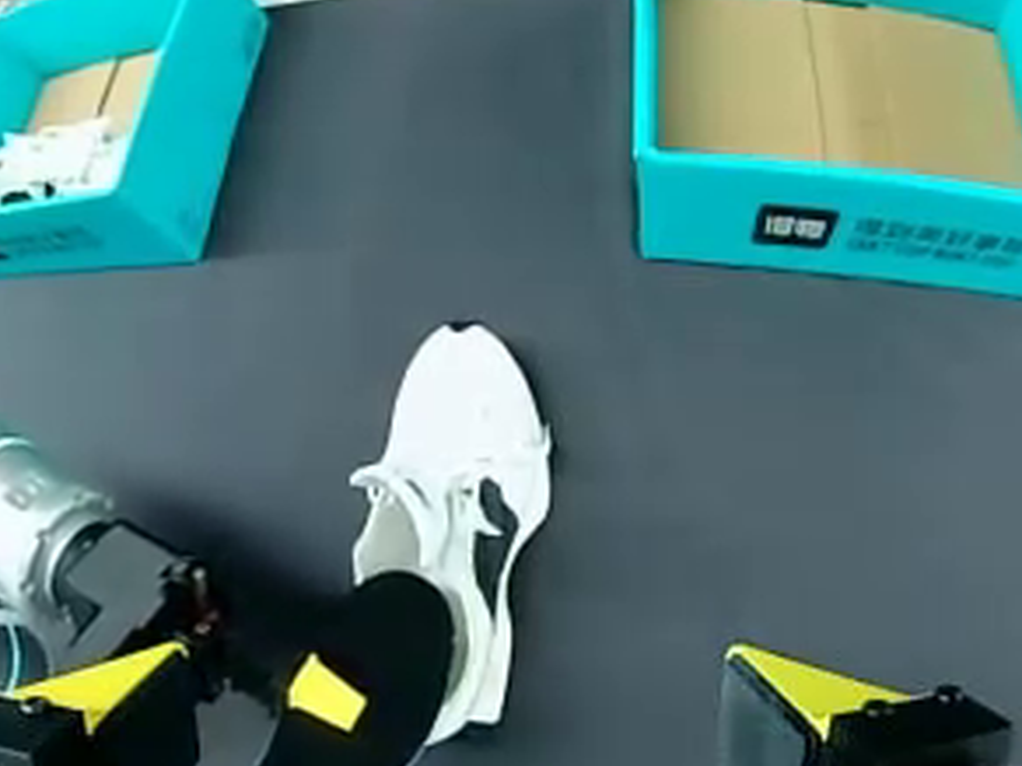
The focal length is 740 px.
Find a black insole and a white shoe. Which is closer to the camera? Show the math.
Black insole: pixel (386, 648), depth ~ 39.8 cm
White shoe: pixel (456, 491), depth ~ 45.4 cm
Comparison: 39.8 < 45.4
Answer: black insole
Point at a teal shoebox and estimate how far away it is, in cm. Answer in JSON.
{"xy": [869, 92], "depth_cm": 53.5}
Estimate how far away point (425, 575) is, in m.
0.434
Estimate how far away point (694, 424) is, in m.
0.509
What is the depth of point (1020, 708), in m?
0.391
